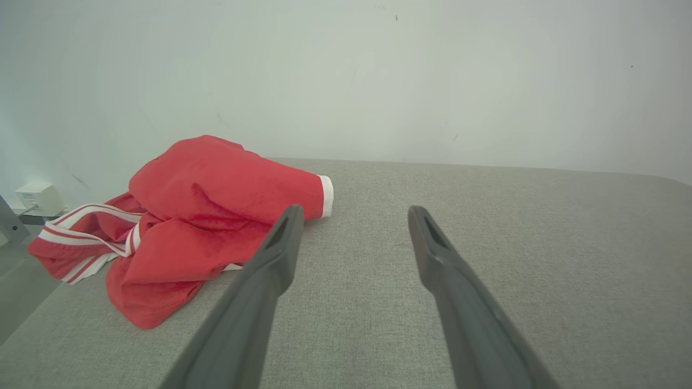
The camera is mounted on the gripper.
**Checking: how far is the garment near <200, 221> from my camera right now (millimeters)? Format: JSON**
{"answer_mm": 256}

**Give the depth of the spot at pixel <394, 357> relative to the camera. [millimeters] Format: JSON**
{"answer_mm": 204}

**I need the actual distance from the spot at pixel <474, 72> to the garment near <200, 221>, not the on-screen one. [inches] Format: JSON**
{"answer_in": 24.3}

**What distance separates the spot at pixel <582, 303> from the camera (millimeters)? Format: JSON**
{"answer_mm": 240}

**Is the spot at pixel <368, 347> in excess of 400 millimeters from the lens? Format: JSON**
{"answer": false}

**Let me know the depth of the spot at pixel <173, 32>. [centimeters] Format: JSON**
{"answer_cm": 52.8}

